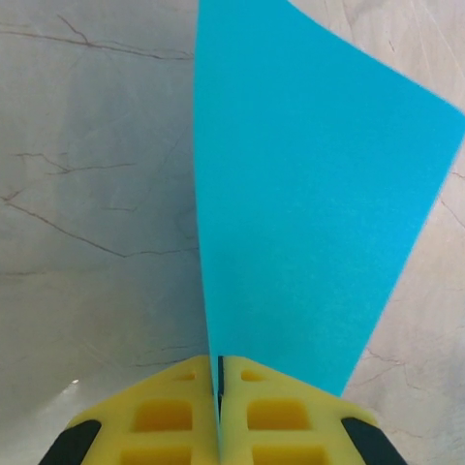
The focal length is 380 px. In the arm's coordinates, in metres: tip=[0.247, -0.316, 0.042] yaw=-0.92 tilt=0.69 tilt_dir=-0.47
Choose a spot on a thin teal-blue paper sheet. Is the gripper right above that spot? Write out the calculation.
Thin teal-blue paper sheet: at (324, 154)
Going straight down, the gripper lands at: (171, 342)
Gap right in the image ≈ 0.050 m
Gap up in the image ≈ 0.055 m
Image right, in the arm's axes = (cos(yaw), sin(yaw)) = (cos(-0.92), sin(-0.92)) = (0.606, -0.796)
Image up, in the arm's axes = (-sin(yaw), cos(yaw)) = (0.796, 0.606)
Move = gap right × image right + gap up × image up = 0.050 × (0.606, -0.796) + 0.055 × (0.796, 0.606) = (0.074, -0.006) m
Goal = tip + move = (0.247, -0.316) + (0.074, -0.006) = (0.321, -0.322) m
Length of the move = √(0.074² + (-0.006)²) = 0.074 m
Lined up (within 0.02 m)? 0.074 ≥ 0.02, so no
